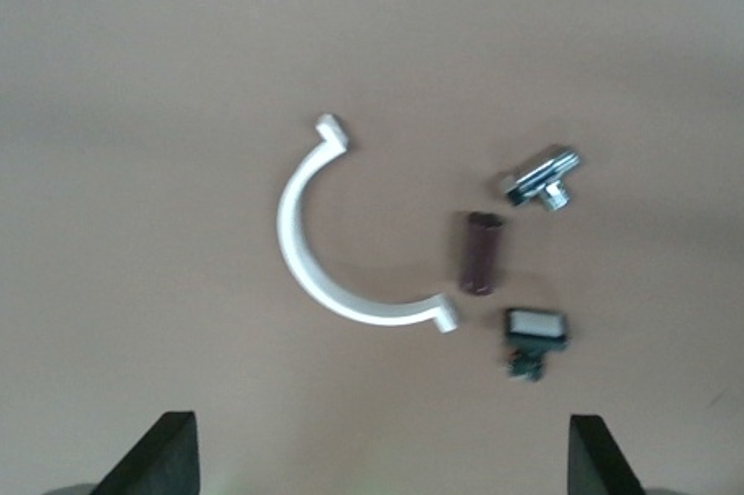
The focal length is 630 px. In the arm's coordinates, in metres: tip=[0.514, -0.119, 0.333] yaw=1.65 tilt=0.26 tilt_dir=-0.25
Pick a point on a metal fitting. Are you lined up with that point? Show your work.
Metal fitting: at (538, 180)
Going straight down, the gripper lands at: (445, 145)
Gap right in the picture ≈ 0.070 m
Gap up in the picture ≈ -0.023 m
Picture right, in the arm's axes = (cos(yaw), sin(yaw)) = (cos(1.65), sin(1.65)) = (-0.079, 0.997)
Picture up, in the arm's axes = (-sin(yaw), cos(yaw)) = (-0.997, -0.079)
Move = gap right × picture right + gap up × picture up = 0.070 × (-0.079, 0.997) + (-0.023) × (-0.997, -0.079) = (0.017, 0.072) m
Target = tip + move = (0.514, -0.119) + (0.017, 0.072) = (0.531, -0.047) m
Length of the move = √(0.017² + 0.072²) = 0.074 m
Lined up (within 0.02 m)? 0.074 ≥ 0.02, so no
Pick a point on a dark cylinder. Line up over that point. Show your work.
Dark cylinder: at (484, 228)
Going straight down, the gripper lands at: (445, 145)
Gap right in the picture ≈ 0.031 m
Gap up in the picture ≈ -0.058 m
Picture right, in the arm's axes = (cos(yaw), sin(yaw)) = (cos(1.65), sin(1.65)) = (-0.079, 0.997)
Picture up, in the arm's axes = (-sin(yaw), cos(yaw)) = (-0.997, -0.079)
Move = gap right × picture right + gap up × picture up = 0.031 × (-0.079, 0.997) + (-0.058) × (-0.997, -0.079) = (0.055, 0.035) m
Target = tip + move = (0.514, -0.119) + (0.055, 0.035) = (0.569, -0.084) m
Length of the move = √(0.055² + 0.035²) = 0.065 m
Lined up before moving (within 0.02 m)? 0.065 ≥ 0.02, so no
